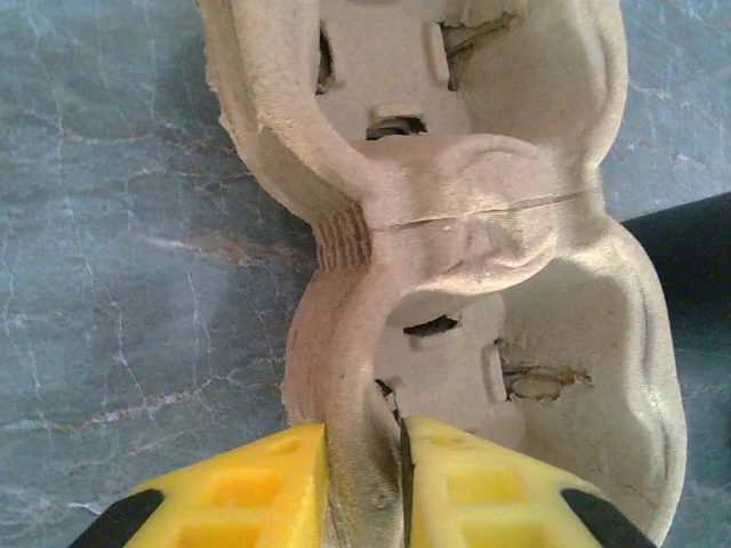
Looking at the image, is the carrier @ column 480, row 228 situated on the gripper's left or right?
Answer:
Right.
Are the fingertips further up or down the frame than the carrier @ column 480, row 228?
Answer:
Down.
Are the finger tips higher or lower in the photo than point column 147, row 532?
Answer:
Higher.
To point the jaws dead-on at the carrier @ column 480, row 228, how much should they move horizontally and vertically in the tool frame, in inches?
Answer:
Right by 0.9 inches / up by 1.6 inches.
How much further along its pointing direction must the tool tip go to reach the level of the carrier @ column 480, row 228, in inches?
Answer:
About 0.8 inches.
